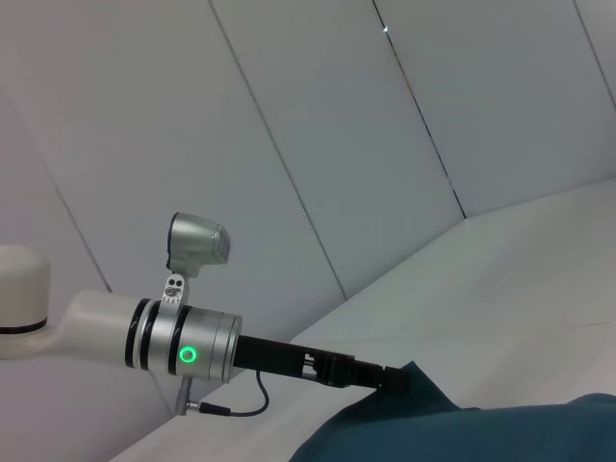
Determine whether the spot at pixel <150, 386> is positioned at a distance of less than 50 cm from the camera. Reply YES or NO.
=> NO
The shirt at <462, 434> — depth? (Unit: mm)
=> 387 mm
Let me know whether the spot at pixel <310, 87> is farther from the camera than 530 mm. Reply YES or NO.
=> YES
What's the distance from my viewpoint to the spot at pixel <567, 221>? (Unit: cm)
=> 96.3 cm
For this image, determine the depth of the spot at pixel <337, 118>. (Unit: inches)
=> 48.5 in
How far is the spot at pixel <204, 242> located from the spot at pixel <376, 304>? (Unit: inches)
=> 21.5 in
